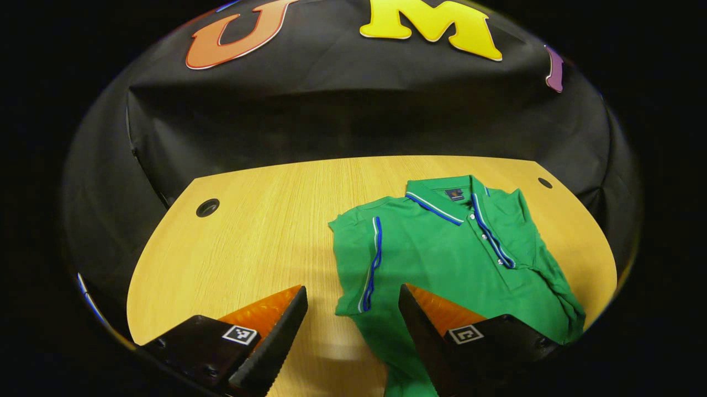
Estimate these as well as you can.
- Please tell me whether the spot at (265, 301) or the spot at (298, 293) is farther from the camera.
- the spot at (298, 293)
- depth from camera for the spot at (279, 294)
Report lengths in cm.
- 10.8 centimeters
- Give me the difference in range between the spot at (388, 204) and the spot at (244, 311), the first being farther. Report lengths in cm.
- 15.9 centimeters
- Tell me how far it is between the spot at (298, 293) and the spot at (282, 295). Report lengths in cm.
- 1.3 centimeters
- What's the length of the vector from the spot at (279, 294) to the spot at (244, 311)? Report lengths in cm.
- 3.6 centimeters
